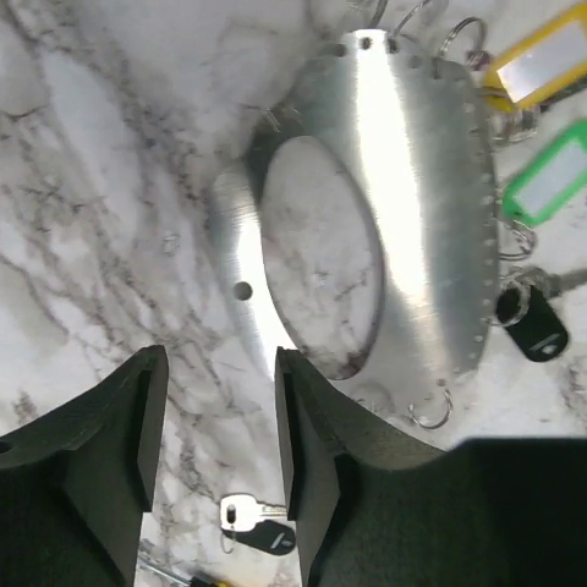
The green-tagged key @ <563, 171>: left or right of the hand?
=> Right
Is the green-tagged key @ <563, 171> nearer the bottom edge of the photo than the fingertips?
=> No
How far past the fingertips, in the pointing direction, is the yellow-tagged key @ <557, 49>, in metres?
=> 0.104 metres
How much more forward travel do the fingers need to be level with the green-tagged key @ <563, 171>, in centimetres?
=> 8.5 centimetres
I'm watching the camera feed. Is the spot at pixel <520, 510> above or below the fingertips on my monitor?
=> Below
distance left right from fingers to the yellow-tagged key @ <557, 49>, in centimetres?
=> 12.5 centimetres right
